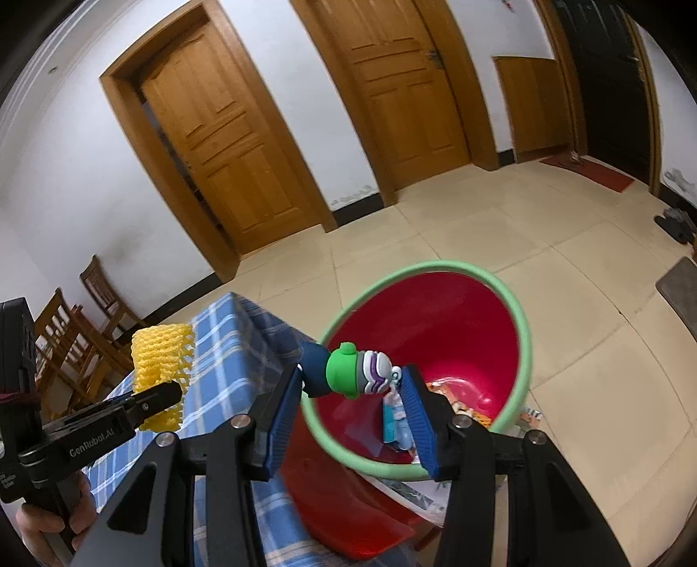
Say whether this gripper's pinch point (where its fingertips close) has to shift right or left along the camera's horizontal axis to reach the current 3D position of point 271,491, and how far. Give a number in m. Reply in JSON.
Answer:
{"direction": "left", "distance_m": 0.066}

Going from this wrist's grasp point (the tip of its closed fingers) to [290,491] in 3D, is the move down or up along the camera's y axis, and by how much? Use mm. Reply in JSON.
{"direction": "down", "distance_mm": 160}

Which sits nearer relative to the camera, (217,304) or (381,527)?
(381,527)

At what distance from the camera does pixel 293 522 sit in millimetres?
152

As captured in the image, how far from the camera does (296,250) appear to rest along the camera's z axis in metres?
1.79

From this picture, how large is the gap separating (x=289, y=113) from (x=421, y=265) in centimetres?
148.9

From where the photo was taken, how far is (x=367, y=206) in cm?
172.2

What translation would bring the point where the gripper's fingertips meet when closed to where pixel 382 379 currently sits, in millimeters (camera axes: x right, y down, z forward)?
(13, -3, -16)

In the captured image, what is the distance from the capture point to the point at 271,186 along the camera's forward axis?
1.76m

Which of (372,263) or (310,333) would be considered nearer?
(310,333)

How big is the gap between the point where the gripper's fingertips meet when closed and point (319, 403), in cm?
16.7

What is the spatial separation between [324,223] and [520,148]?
1670 mm

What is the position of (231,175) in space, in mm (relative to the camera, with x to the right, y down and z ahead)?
(-871, -938, 1680)

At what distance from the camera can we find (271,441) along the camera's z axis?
0.07 metres

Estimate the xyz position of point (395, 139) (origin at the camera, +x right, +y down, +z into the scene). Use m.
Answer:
(0.329, -1.171, 1.646)

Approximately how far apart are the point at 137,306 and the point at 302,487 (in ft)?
8.13

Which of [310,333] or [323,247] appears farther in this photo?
[323,247]

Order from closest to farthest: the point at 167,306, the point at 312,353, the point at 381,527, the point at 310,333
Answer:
the point at 312,353, the point at 381,527, the point at 310,333, the point at 167,306

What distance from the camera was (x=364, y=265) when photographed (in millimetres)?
1348

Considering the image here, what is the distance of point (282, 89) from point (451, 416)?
1716mm

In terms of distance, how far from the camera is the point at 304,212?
189.9cm

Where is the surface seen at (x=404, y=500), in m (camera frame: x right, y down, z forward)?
(0.089, 0.323, 0.344)

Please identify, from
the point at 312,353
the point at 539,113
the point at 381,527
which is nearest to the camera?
the point at 312,353

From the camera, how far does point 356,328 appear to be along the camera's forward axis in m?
0.35

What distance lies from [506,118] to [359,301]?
2046mm

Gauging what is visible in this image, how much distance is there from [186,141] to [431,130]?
184.6cm

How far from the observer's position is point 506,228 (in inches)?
44.61
